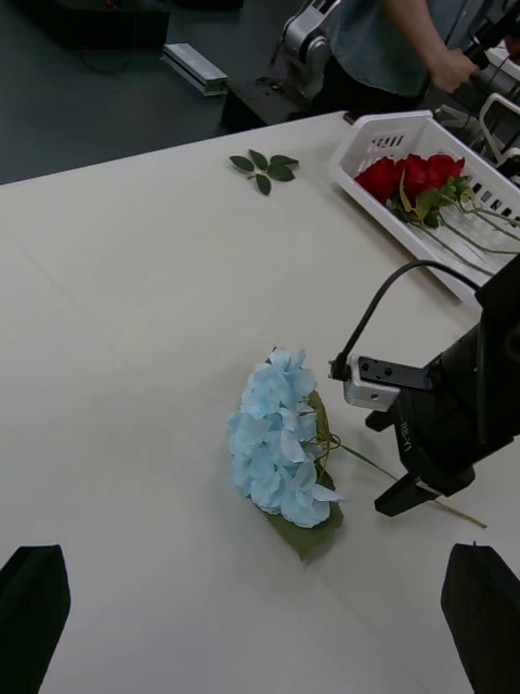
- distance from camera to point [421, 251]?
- 68.6cm.
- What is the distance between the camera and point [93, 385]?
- 40.2cm.
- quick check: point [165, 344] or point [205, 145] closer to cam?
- Point [165, 344].
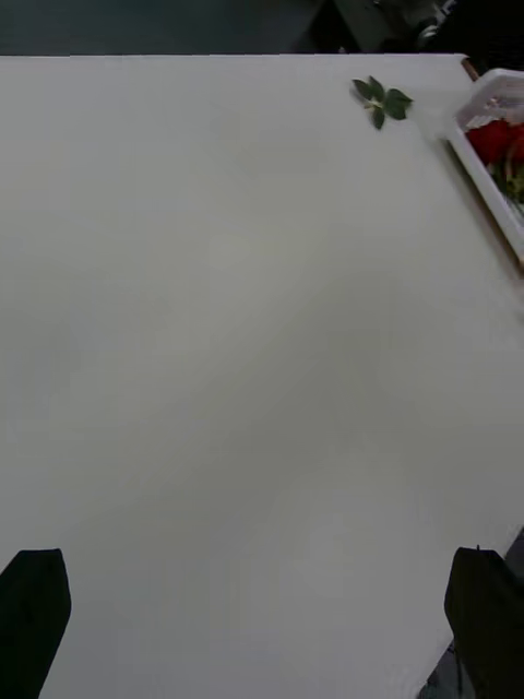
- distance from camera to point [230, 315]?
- 43.6cm.
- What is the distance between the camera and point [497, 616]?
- 8.6cm.
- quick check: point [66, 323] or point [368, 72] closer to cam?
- Point [66, 323].
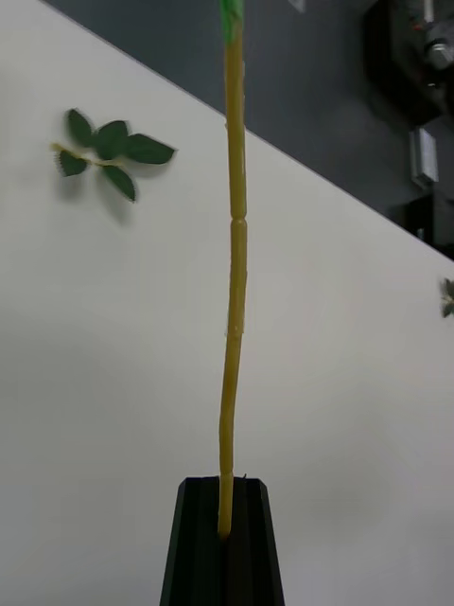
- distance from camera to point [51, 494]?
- 30.8cm.
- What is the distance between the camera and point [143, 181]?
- 41.3cm.
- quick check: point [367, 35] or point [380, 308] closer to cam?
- Point [380, 308].
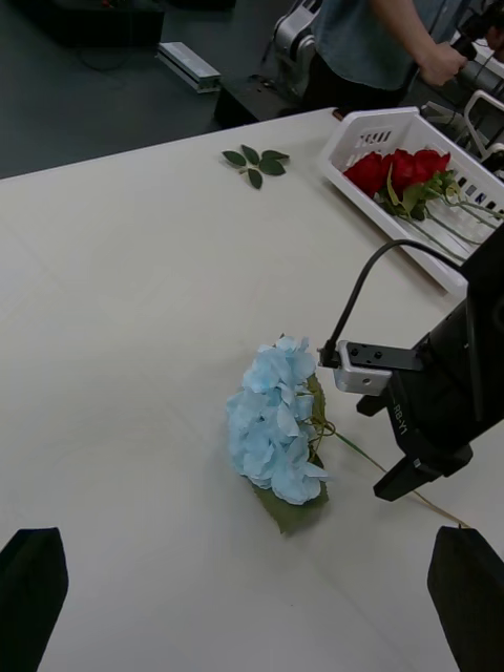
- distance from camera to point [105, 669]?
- 28.2cm.
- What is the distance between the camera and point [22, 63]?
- 197.3cm.
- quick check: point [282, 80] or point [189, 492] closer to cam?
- Point [189, 492].
